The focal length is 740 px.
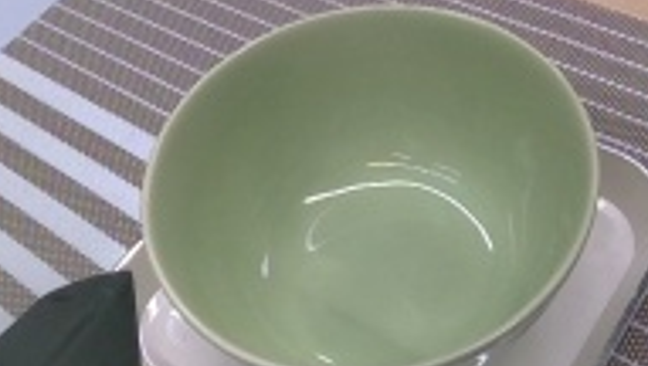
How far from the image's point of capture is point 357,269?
9.77 inches

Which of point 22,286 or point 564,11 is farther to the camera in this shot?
point 564,11

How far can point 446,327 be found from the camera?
0.763 ft

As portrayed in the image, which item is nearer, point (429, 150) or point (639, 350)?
point (639, 350)

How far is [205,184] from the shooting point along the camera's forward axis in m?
0.225

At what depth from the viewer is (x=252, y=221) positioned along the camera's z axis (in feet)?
0.791

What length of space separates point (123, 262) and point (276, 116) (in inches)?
3.06

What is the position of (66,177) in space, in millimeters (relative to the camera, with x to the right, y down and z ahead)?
(-106, -2, 308)

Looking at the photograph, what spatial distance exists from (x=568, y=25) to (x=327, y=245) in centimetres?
14.5

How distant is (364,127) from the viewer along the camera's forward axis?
0.814 ft

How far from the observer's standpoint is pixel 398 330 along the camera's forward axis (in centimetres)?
23.6

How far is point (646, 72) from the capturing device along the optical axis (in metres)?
0.289

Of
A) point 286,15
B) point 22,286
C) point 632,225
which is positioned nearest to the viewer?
point 632,225

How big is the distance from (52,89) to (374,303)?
0.191 metres

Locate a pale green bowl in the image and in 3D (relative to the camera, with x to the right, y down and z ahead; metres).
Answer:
(371, 184), at (0.016, 0.001, 0.253)

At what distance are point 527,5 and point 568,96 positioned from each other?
0.447ft

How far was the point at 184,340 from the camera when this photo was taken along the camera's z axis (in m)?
0.249

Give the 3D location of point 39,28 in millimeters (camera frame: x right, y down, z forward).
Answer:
(-139, -74, 372)
